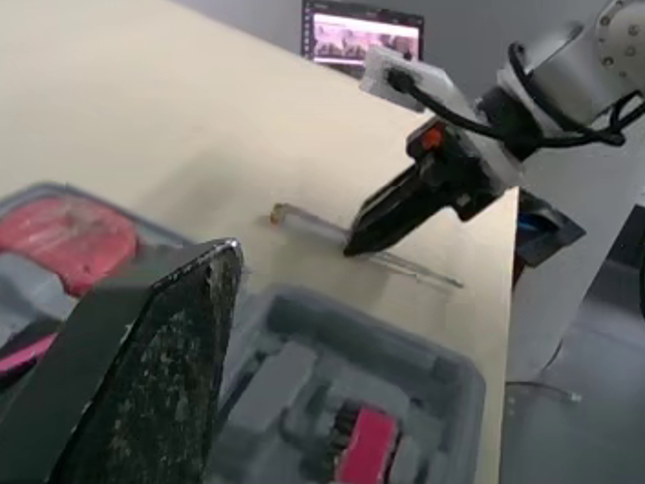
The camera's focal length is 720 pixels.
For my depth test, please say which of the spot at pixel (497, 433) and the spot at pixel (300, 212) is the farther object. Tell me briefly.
It's the spot at pixel (300, 212).

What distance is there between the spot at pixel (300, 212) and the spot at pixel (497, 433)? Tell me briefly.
About 0.192 m apart.

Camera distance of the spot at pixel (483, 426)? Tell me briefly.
The spot at pixel (483, 426) sits about 0.315 m away.

